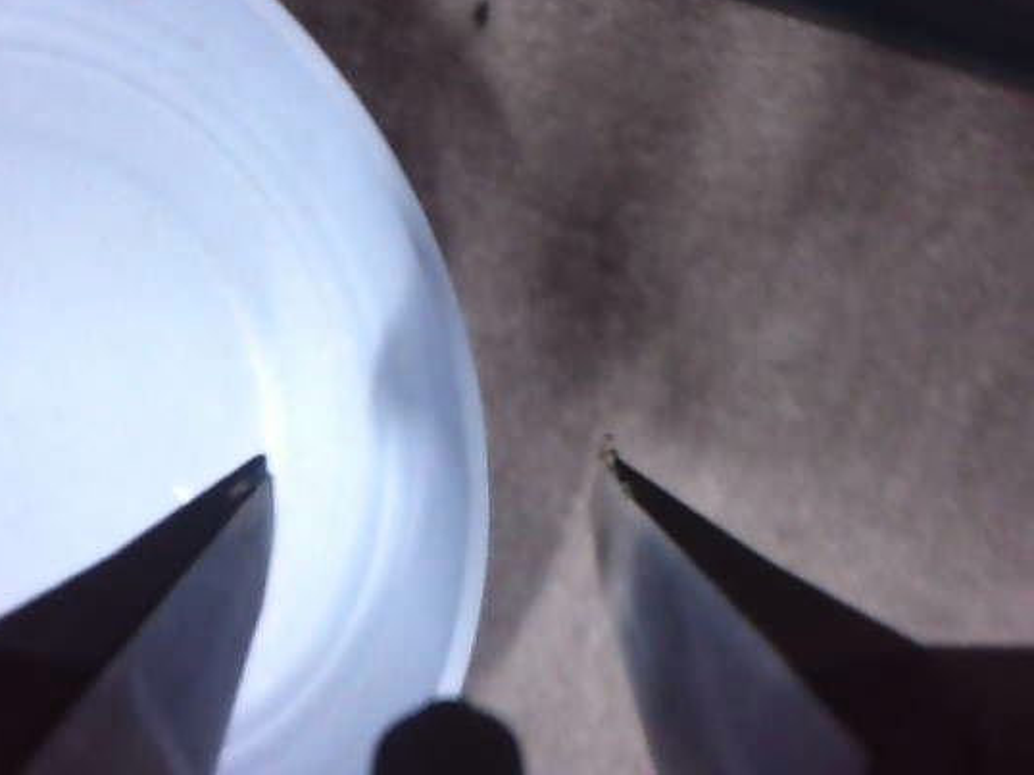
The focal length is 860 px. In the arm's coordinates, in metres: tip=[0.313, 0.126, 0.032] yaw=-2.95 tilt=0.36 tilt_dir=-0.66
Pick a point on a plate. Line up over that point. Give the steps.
Plate: pixel (122, 247)
Where the gripper would land: (438, 471)
Offset right in the image ≈ -0.064 m
Offset up in the image ≈ 0.033 m
Image right, in the arm's axes = (cos(yaw), sin(yaw)) = (cos(-2.95), sin(-2.95)) = (-0.982, -0.190)
Image up, in the arm's axes = (-sin(yaw), cos(yaw)) = (0.190, -0.982)
Move = offset right × image right + offset up × image up = -0.064 × (-0.982, -0.190) + 0.033 × (0.190, -0.982) = (0.069, -0.020) m
New position = tip + move = (0.313, 0.126) + (0.069, -0.020) = (0.382, 0.106) m
Length of the move = √(0.069² + (-0.020)²) = 0.072 m
Lined up already (within 0.02 m)? 0.072 ≥ 0.02, so no
